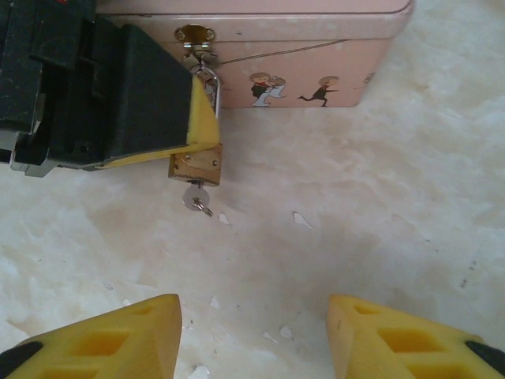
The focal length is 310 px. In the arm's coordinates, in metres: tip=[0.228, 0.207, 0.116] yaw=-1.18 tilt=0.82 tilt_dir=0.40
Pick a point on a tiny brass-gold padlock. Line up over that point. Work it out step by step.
Tiny brass-gold padlock: at (196, 166)
Spot straight below the gripper: (255, 311)
Offset right in the image ~ -0.033 m
Offset up in the image ~ 0.075 m
Image right, in the arm's axes = (cos(yaw), sin(yaw)) = (cos(-1.18), sin(-1.18)) = (0.381, -0.925)
Image up, in the arm's axes = (-sin(yaw), cos(yaw)) = (0.925, 0.381)
Move = offset right * image right + offset up * image up = -0.033 * (0.381, -0.925) + 0.075 * (0.925, 0.381) = (0.057, 0.059) m
New position = tip + move = (0.228, 0.207) + (0.057, 0.059) = (0.285, 0.266) m
Distance to move = sqrt(0.057**2 + 0.059**2) = 0.082 m
Lined up before the move (within 0.02 m)? 0.082 >= 0.02, so no
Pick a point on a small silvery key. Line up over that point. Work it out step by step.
Small silvery key: at (197, 197)
Spot straight below the gripper: (255, 311)
Offset right in the image ~ -0.033 m
Offset up in the image ~ 0.061 m
Image right, in the arm's axes = (cos(yaw), sin(yaw)) = (cos(-1.18), sin(-1.18)) = (0.381, -0.925)
Image up, in the arm's axes = (-sin(yaw), cos(yaw)) = (0.925, 0.381)
Move = offset right * image right + offset up * image up = -0.033 * (0.381, -0.925) + 0.061 * (0.925, 0.381) = (0.044, 0.054) m
New position = tip + move = (0.228, 0.207) + (0.044, 0.054) = (0.272, 0.261) m
Distance to move = sqrt(0.044**2 + 0.054**2) = 0.070 m
Lined up before the move (within 0.02 m)? 0.070 >= 0.02, so no
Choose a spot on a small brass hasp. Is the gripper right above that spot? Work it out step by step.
Small brass hasp: at (195, 35)
Spot straight below the gripper: (255, 311)
Offset right in the image ~ -0.033 m
Offset up in the image ~ 0.142 m
Image right, in the arm's axes = (cos(yaw), sin(yaw)) = (cos(-1.18), sin(-1.18)) = (0.381, -0.925)
Image up, in the arm's axes = (-sin(yaw), cos(yaw)) = (0.925, 0.381)
Move = offset right * image right + offset up * image up = -0.033 * (0.381, -0.925) + 0.142 * (0.925, 0.381) = (0.119, 0.085) m
New position = tip + move = (0.228, 0.207) + (0.119, 0.085) = (0.347, 0.292) m
Distance to move = sqrt(0.119**2 + 0.085**2) = 0.146 m
Lined up (within 0.02 m)? 0.146 >= 0.02, so no
